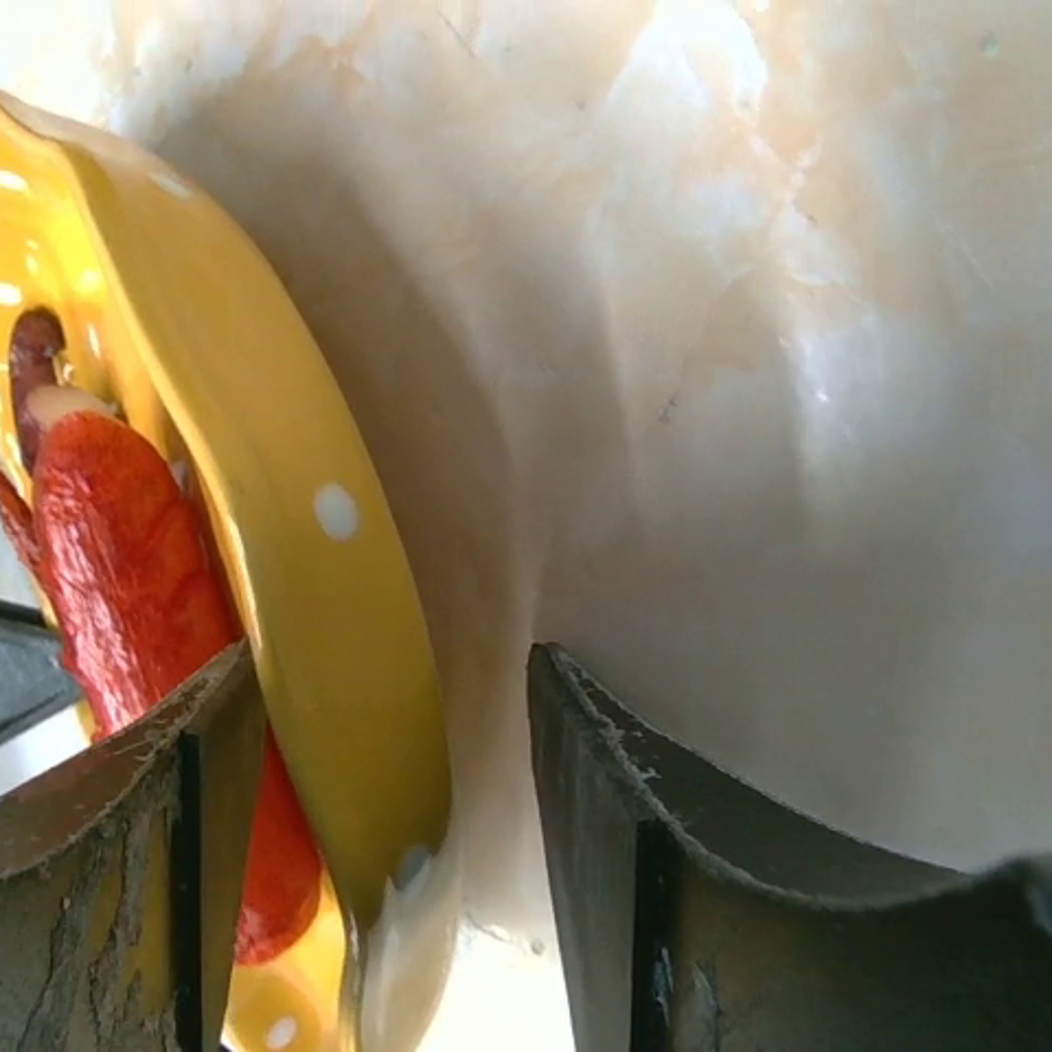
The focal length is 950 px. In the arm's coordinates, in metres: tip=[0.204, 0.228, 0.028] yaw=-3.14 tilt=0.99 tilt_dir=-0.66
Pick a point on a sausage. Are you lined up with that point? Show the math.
Sausage: pixel (110, 531)
Where the gripper would land if lowered straight down: (482, 632)
Offset right in the image ≈ -0.045 m
Offset up in the image ≈ 0.015 m
Image right, in the arm's axes = (cos(yaw), sin(yaw)) = (cos(-3.14), sin(-3.14)) = (-1.000, -0.002)
Image up, in the arm's axes = (-sin(yaw), cos(yaw)) = (0.002, -1.000)
Move = offset right * image right + offset up * image up = -0.045 * (-1.000, -0.002) + 0.015 * (0.002, -1.000) = (0.045, -0.015) m
Goal = tip + move = (0.204, 0.228) + (0.045, -0.015) = (0.249, 0.213) m
Distance to move = sqrt(0.045^2 + (-0.015)^2) = 0.047 m
Lined up (within 0.02 m)? 0.047 >= 0.02, so no
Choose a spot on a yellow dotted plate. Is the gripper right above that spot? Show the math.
Yellow dotted plate: pixel (104, 242)
Where the gripper would land if lowered straight down: (482, 632)
Offset right in the image ≈ -0.038 m
Offset up in the image ≈ 0.062 m
Image right, in the arm's axes = (cos(yaw), sin(yaw)) = (cos(-3.14), sin(-3.14)) = (-1.000, -0.002)
Image up, in the arm's axes = (-sin(yaw), cos(yaw)) = (0.002, -1.000)
Move = offset right * image right + offset up * image up = -0.038 * (-1.000, -0.002) + 0.062 * (0.002, -1.000) = (0.038, -0.062) m
Goal = tip + move = (0.204, 0.228) + (0.038, -0.062) = (0.242, 0.166) m
Distance to move = sqrt(0.038^2 + (-0.062)^2) = 0.073 m
Lined up (within 0.02 m)? 0.073 >= 0.02, so no
